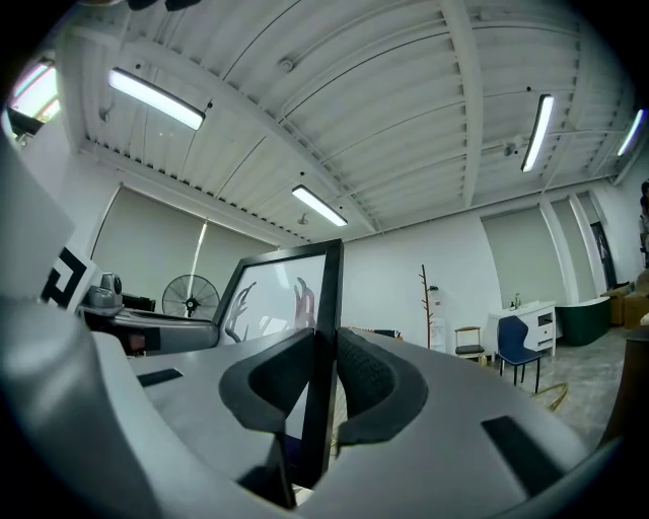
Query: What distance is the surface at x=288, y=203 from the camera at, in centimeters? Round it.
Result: 275 cm
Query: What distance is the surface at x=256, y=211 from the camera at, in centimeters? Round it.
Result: 297 cm
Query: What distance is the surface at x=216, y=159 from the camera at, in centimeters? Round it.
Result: 167 cm
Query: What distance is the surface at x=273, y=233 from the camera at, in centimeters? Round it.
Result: 351 cm
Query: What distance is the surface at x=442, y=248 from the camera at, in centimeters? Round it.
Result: 250 cm
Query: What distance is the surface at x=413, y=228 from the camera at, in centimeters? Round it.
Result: 298 cm
